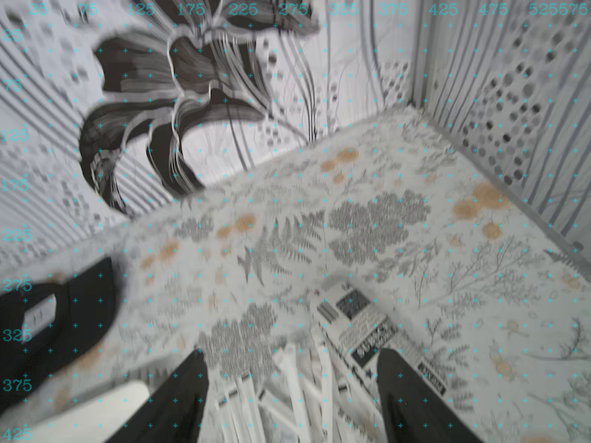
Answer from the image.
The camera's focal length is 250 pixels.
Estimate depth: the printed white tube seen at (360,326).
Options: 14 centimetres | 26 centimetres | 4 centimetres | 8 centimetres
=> 26 centimetres
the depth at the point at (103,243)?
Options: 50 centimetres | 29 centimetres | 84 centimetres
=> 50 centimetres
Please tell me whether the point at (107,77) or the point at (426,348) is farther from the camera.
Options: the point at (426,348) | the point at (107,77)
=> the point at (107,77)
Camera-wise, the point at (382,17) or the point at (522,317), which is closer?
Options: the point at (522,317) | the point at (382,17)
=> the point at (522,317)
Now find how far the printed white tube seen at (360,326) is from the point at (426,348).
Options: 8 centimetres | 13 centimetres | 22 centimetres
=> 8 centimetres
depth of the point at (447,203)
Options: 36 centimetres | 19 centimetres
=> 36 centimetres
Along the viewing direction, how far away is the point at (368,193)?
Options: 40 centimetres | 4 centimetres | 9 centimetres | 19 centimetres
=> 40 centimetres
